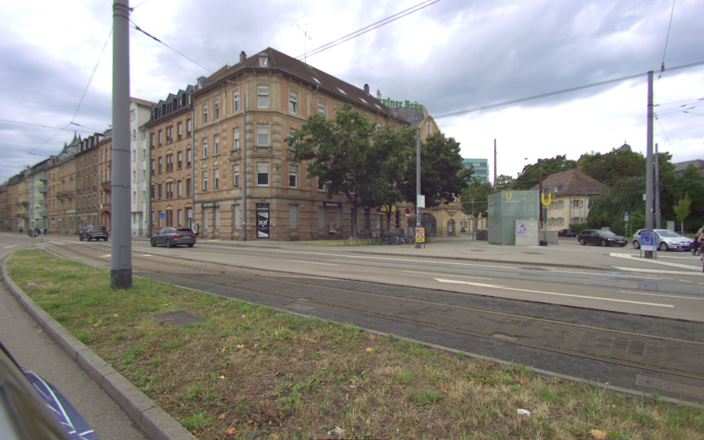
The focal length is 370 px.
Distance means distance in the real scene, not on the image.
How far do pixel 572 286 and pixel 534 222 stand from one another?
19052mm

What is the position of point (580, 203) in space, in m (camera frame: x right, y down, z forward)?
(43.31, -2.72, 67.80)

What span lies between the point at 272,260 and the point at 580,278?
12.1 m

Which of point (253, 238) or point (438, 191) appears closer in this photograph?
point (253, 238)

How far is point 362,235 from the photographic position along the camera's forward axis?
37.8 m

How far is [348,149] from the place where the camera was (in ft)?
88.2

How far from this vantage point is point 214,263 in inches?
577

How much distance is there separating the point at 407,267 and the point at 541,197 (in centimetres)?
2416

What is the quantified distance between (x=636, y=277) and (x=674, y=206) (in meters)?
42.9

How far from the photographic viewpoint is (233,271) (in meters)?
12.4

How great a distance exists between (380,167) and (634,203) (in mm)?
49587

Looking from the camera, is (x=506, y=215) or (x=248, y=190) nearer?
(x=506, y=215)

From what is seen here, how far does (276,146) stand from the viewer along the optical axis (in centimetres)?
3368

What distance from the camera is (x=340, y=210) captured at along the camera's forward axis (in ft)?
134

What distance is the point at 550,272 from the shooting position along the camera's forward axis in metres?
12.4

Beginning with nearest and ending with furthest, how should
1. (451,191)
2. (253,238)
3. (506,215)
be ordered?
(506,215) < (253,238) < (451,191)

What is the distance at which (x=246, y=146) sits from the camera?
33.6m

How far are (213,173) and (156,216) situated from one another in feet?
46.8

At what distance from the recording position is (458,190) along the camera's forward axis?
40.9m

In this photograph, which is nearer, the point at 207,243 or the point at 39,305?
the point at 39,305

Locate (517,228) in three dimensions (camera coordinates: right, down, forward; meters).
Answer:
(12.47, 0.73, 26.74)

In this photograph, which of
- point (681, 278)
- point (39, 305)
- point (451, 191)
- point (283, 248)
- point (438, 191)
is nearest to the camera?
point (39, 305)

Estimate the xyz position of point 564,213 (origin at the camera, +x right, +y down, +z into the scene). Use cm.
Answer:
(4068, -97, 6830)
